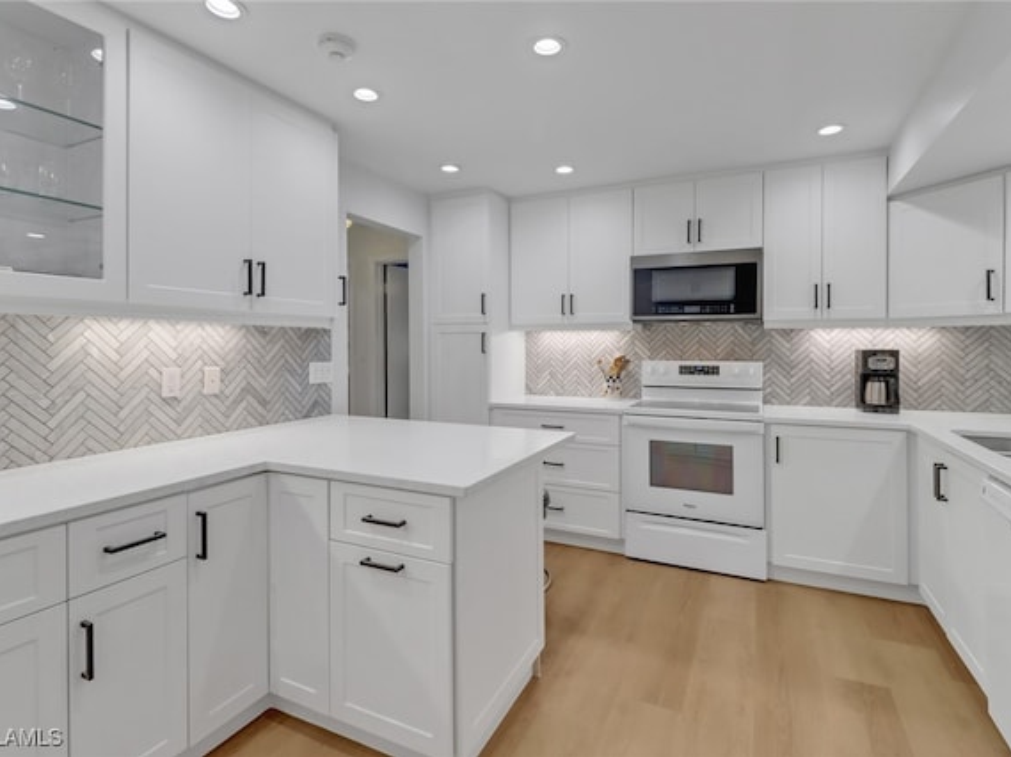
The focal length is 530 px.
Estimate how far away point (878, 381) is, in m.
2.943
